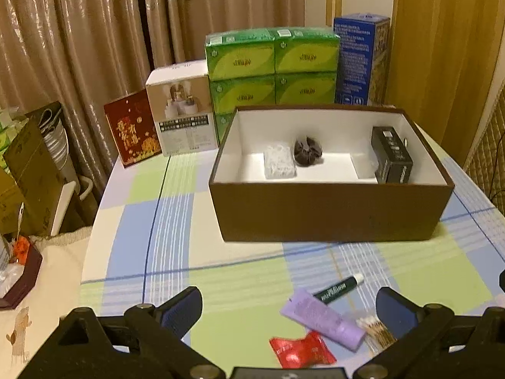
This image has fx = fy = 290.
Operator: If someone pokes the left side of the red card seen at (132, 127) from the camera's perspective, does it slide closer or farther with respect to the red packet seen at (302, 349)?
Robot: closer
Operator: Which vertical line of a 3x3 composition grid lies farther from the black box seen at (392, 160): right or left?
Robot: left
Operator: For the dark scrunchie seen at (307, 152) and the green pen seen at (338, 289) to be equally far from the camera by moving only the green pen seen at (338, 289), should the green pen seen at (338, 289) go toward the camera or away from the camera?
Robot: away from the camera
